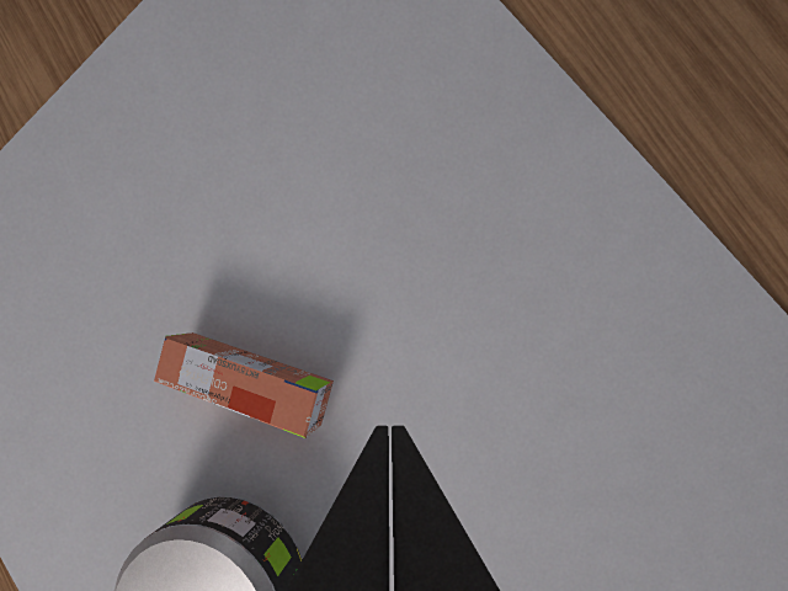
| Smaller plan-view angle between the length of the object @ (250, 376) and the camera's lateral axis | 16 deg |
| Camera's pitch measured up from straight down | 11 deg |
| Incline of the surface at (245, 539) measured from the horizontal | 89 deg |
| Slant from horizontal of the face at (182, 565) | 0 deg |
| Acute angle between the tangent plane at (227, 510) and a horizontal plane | 90 deg |
